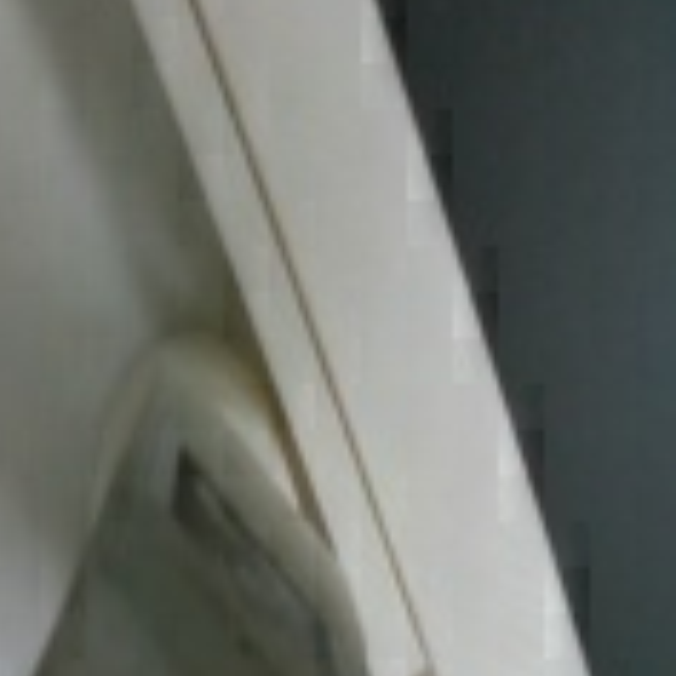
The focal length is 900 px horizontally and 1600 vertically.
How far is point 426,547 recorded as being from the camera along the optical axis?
138 mm

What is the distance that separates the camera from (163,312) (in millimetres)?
153

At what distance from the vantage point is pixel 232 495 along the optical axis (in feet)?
0.337

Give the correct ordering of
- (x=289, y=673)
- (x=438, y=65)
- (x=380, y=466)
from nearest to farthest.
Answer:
(x=289, y=673)
(x=380, y=466)
(x=438, y=65)

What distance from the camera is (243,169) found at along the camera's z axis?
0.410ft

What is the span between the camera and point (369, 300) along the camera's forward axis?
131mm

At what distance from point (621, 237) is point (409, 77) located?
0.043 metres

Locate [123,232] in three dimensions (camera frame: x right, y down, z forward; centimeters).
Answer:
(-3.6, -1.0, 15.0)

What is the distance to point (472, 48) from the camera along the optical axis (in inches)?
6.31

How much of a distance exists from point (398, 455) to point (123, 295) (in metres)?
0.050

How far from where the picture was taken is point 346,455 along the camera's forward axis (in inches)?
5.27

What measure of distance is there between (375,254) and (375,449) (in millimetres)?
16

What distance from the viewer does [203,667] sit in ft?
0.209

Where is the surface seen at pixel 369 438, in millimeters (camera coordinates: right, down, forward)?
(5, 8, 134)

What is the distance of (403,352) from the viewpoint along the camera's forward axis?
0.437 feet

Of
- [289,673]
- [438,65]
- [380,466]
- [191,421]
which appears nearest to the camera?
[289,673]

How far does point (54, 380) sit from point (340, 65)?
0.060 meters

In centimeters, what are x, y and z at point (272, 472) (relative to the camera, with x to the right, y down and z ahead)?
(-1.0, 1.1, 13.2)

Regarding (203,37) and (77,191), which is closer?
(203,37)

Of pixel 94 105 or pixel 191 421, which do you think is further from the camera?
pixel 94 105
